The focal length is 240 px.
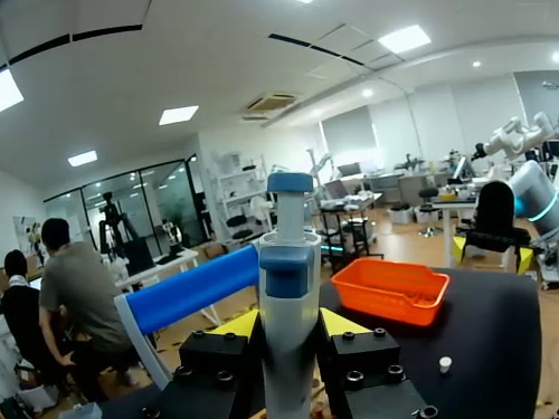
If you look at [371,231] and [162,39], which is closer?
[162,39]

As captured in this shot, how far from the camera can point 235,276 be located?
413mm

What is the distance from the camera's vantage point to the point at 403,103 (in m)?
4.50

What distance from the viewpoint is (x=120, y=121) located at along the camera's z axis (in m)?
2.78

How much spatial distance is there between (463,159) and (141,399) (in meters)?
2.70

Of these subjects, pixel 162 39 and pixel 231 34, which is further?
pixel 231 34

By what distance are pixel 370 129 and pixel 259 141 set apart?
109.16 inches

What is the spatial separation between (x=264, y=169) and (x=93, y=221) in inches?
171.10

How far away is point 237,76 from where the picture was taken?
9.147 feet

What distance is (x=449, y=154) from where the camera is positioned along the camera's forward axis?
3087 mm

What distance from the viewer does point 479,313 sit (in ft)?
1.19

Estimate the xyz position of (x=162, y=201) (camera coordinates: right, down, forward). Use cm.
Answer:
(-296.4, -22.7, 551.7)

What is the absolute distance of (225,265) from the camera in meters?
0.41

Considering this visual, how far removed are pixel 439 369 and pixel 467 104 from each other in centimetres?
520.9

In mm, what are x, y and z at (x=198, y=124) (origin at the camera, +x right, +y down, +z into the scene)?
(-1624, -1713, 4355)

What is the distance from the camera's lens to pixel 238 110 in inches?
165.68

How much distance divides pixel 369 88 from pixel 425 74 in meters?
1.19

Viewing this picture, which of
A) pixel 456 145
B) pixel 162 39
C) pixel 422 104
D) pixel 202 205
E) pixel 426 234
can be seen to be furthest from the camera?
pixel 202 205

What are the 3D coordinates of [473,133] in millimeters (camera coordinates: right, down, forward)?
(3845, -1602, 3390)

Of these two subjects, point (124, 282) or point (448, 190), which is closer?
point (124, 282)

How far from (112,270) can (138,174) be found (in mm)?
4470

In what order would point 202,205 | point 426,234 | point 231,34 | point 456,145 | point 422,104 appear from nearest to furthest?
point 231,34 → point 426,234 → point 456,145 → point 422,104 → point 202,205

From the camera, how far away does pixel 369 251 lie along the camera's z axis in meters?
2.72
